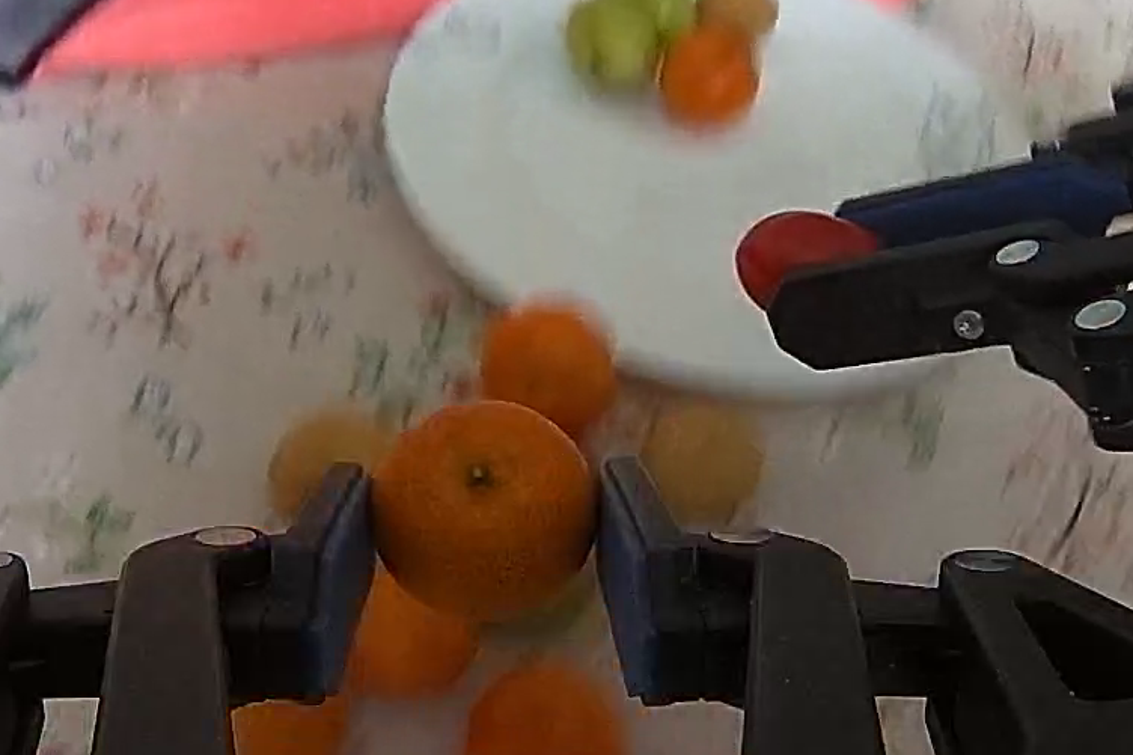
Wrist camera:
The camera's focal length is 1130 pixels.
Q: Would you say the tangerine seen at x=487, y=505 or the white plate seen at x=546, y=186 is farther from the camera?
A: The white plate.
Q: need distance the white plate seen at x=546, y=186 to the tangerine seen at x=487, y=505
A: 19.6 centimeters.
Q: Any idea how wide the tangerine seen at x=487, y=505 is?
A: 2.9 centimeters.
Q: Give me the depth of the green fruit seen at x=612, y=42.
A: 34.8 centimeters.
